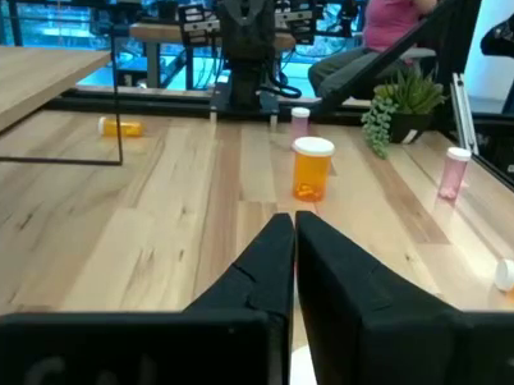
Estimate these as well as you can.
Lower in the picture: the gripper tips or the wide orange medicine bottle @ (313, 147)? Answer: The gripper tips.
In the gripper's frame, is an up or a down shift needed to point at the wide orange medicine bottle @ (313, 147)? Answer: Down.
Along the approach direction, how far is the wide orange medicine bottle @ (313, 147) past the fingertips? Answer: About 35.0 cm.
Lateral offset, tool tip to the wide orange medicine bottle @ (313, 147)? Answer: 5.7 cm to the right.
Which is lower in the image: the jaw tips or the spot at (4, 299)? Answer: The spot at (4, 299).
